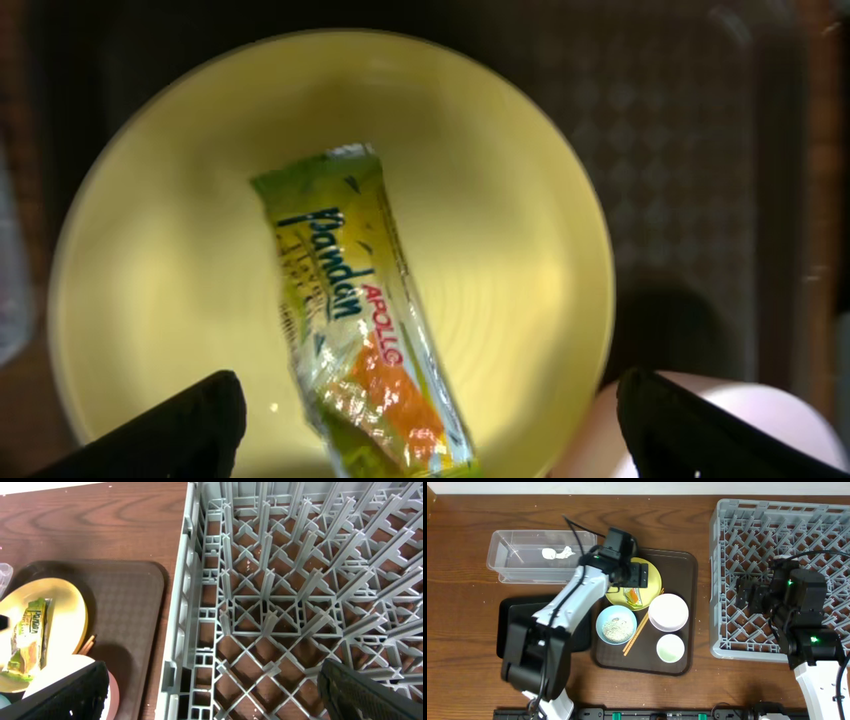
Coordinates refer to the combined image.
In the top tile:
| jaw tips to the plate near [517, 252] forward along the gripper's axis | 8.4cm |
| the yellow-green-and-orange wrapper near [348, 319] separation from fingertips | 6.5cm |
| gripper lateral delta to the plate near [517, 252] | Right 3.7cm |
